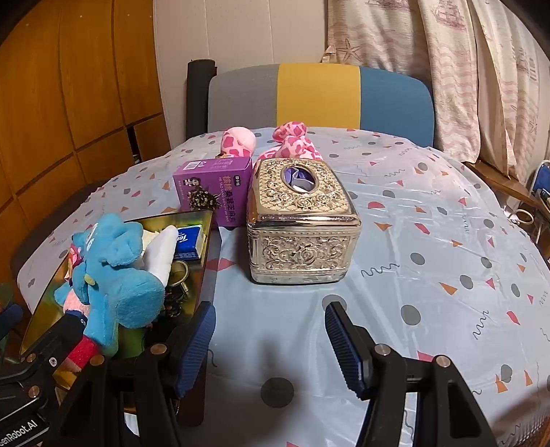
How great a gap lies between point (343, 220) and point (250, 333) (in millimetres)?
151

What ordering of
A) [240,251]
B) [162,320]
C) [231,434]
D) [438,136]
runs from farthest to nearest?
[438,136] > [240,251] > [162,320] > [231,434]

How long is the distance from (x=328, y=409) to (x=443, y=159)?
33.39 inches

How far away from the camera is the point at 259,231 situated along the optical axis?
0.712 feet

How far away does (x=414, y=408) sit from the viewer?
12.4 cm

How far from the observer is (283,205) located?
22.3 cm

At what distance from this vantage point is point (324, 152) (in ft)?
2.194

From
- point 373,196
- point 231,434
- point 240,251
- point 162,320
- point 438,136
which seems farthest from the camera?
point 438,136

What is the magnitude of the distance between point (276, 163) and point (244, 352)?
247mm

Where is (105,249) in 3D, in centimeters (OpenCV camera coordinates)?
(-15.6, 2.0, 16.2)

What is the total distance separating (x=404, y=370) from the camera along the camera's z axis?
5.3 centimetres

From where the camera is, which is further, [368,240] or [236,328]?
[368,240]

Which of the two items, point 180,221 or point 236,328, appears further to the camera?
point 180,221

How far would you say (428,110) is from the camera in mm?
751

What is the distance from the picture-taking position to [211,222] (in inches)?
11.43

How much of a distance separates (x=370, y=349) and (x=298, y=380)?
141 millimetres

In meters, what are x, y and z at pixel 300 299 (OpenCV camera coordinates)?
(0.030, 0.088, 0.248)

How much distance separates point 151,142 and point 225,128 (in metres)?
0.604

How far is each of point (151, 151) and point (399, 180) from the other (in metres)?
1.413

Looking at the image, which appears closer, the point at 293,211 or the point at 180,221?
the point at 293,211

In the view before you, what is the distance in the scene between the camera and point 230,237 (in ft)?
1.133

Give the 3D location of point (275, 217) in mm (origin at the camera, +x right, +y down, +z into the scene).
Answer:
(1, -6, 214)

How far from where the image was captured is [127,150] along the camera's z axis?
3.478ft
